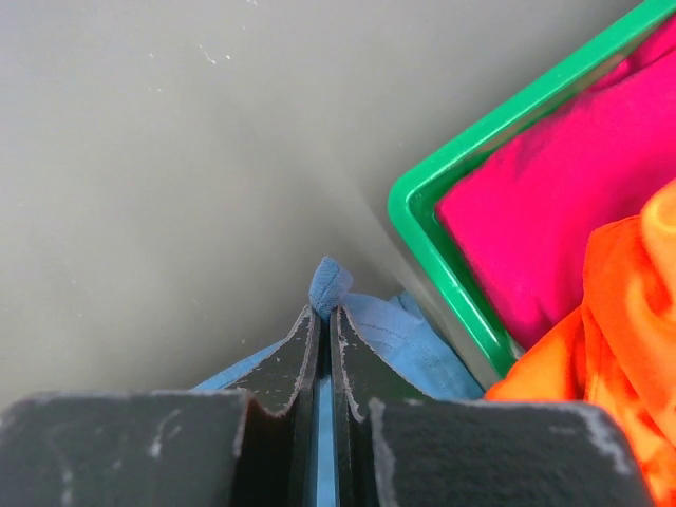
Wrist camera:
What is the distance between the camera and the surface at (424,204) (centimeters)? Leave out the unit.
22.8
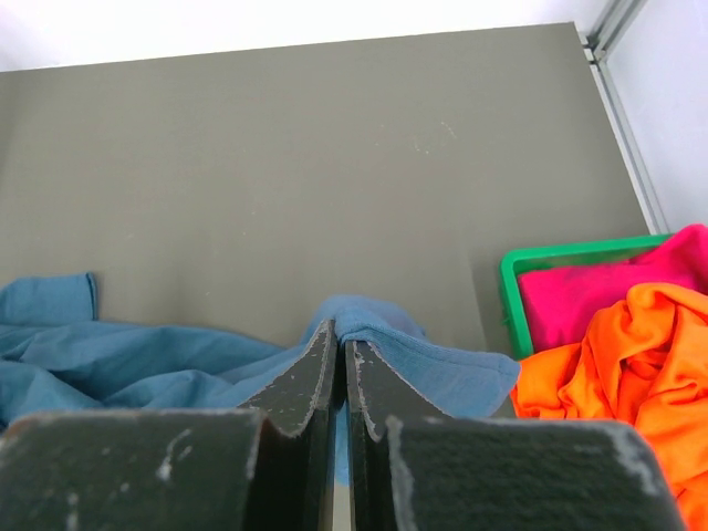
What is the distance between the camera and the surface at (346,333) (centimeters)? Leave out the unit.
12.7
